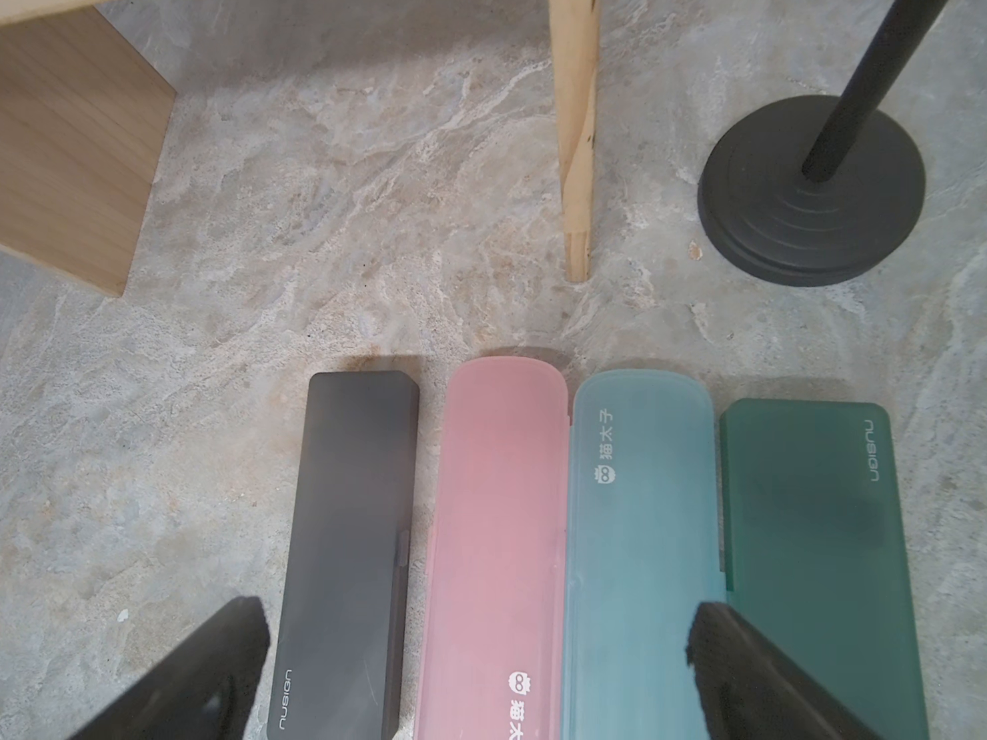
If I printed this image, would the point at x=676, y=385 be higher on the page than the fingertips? Yes.
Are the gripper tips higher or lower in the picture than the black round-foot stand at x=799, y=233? Lower.
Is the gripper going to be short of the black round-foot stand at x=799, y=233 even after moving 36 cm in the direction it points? No.
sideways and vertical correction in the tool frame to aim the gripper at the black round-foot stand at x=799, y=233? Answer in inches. Right 7.1 in; up 1.4 in.
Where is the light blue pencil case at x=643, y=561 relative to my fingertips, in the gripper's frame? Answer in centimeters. Right 8.5 cm; down 10.1 cm; forward 10.3 cm.
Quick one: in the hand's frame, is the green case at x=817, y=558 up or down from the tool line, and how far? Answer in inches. Down 3.3 in.
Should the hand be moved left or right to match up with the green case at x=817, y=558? Right.
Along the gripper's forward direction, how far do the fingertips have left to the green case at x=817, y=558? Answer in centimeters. 8.9 cm.
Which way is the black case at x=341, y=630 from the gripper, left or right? Left.
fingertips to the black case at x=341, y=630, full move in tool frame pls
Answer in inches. Left 3.1 in; down 6.0 in; forward 4.0 in.
